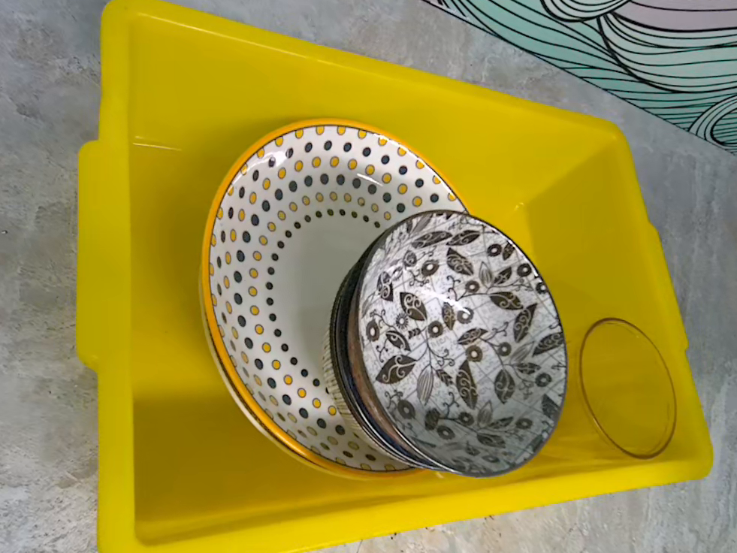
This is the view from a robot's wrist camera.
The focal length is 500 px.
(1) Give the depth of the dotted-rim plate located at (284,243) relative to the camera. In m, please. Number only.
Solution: 0.309
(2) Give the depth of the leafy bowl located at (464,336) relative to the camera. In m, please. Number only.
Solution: 0.286
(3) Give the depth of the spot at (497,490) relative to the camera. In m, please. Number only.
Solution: 0.248
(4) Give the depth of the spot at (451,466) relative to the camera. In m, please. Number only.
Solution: 0.211
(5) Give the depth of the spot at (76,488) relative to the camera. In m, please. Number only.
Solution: 0.243
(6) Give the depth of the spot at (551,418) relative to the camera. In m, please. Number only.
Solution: 0.244
